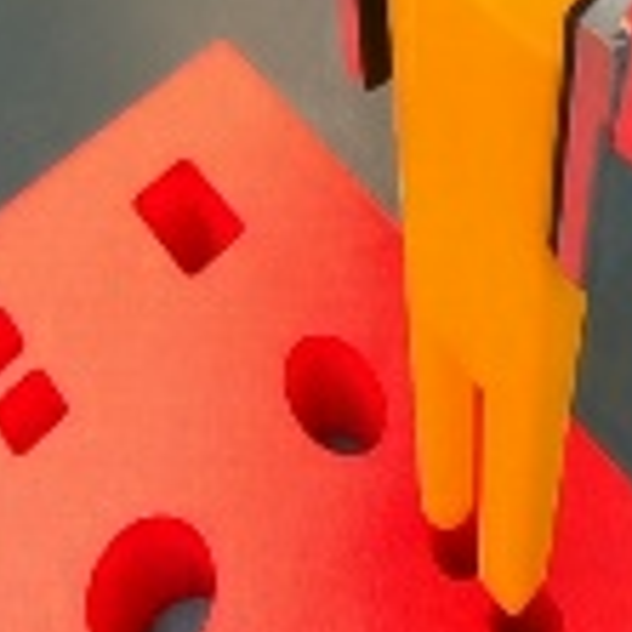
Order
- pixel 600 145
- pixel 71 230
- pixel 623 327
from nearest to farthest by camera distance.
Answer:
pixel 600 145 < pixel 71 230 < pixel 623 327

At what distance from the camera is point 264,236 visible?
0.307 meters

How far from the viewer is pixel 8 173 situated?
1.293 feet

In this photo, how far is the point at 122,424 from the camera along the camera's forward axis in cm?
28.0

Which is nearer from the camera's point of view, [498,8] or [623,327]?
[498,8]

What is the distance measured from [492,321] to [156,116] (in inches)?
8.01

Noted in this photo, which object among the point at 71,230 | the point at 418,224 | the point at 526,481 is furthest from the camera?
the point at 71,230

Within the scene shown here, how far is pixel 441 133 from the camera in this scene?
5.64 inches

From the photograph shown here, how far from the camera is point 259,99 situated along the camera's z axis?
33.4 cm

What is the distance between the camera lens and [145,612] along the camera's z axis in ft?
0.961

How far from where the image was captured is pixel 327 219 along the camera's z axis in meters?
0.308

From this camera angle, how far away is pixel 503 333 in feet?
0.523

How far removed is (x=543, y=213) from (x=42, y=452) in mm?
190

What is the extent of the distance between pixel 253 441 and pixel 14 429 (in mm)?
78

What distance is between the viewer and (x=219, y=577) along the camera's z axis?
25.6 centimetres

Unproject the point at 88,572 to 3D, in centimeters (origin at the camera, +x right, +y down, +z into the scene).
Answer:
(-6.3, 5.4, 26.0)

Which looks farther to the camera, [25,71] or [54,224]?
[25,71]

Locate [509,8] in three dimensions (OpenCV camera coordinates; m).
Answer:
(0.026, -0.031, 0.118)

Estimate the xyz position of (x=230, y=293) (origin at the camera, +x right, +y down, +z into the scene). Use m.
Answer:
(-0.027, -0.006, 0.298)

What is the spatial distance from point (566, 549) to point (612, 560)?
1.3cm

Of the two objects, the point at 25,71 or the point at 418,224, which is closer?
the point at 418,224

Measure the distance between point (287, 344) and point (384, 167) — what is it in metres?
0.113

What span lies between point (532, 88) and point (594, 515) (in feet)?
0.517
